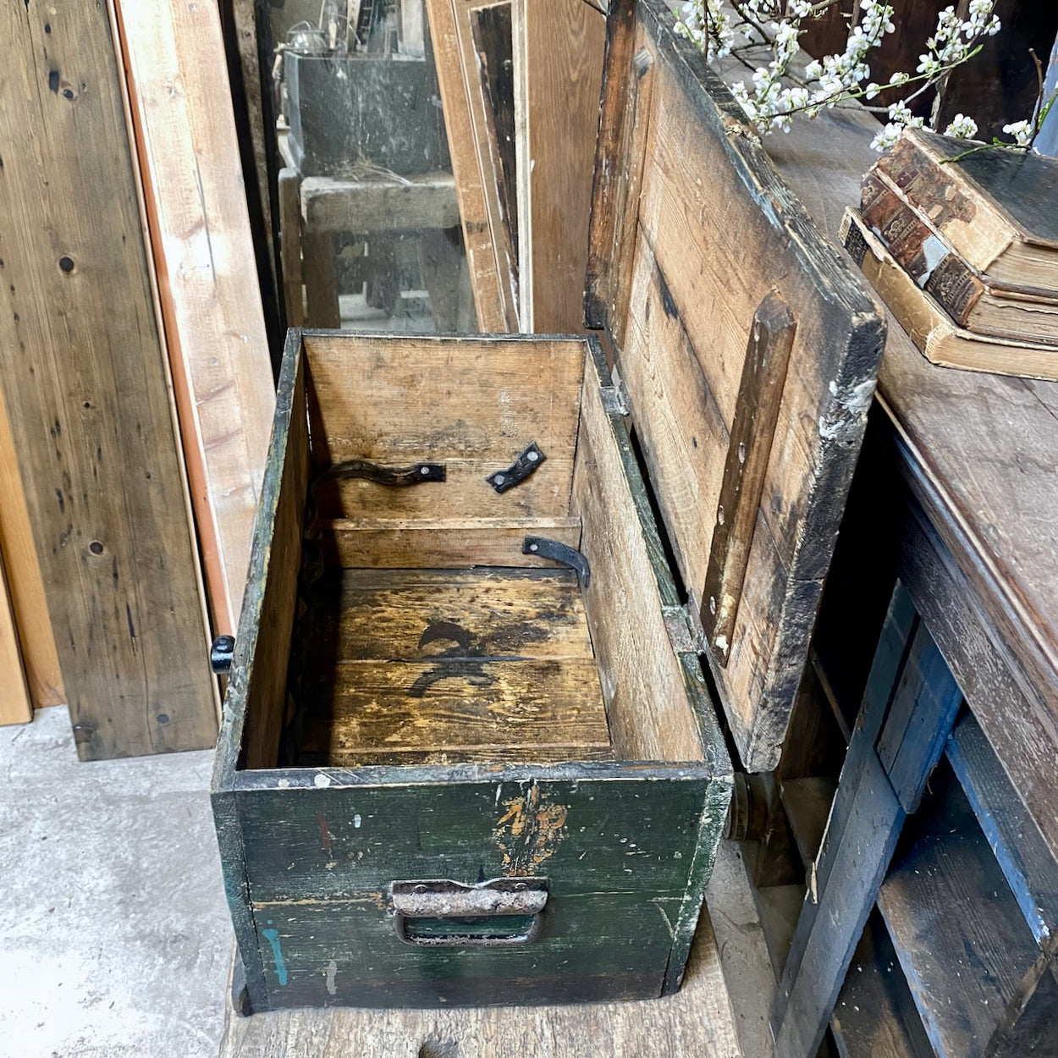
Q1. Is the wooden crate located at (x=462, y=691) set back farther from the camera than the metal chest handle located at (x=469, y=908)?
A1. yep

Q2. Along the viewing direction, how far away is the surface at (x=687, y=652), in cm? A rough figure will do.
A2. 133 cm from the camera.

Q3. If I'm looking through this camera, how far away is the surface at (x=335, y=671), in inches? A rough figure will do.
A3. 65 in from the camera.

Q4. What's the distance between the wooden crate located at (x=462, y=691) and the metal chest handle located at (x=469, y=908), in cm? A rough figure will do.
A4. Roughly 43 cm.

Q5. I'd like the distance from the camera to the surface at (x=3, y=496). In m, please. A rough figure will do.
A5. Roughly 2.03 m from the viewpoint.

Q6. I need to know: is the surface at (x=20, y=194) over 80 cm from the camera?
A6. yep

